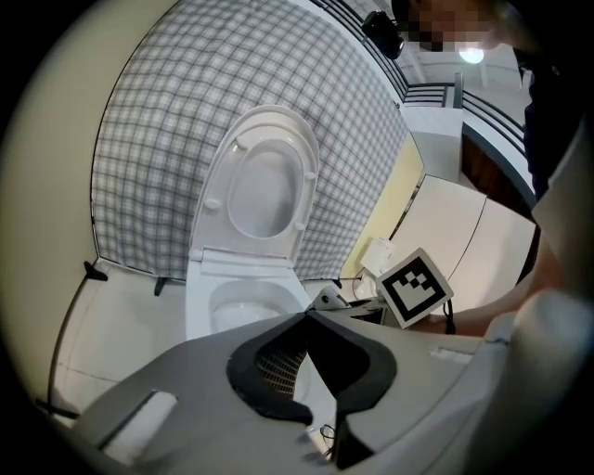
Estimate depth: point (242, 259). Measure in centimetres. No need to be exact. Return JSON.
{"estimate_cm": 43}
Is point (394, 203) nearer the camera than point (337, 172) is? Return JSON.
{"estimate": false}
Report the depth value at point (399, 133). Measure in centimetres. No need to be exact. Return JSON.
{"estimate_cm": 87}
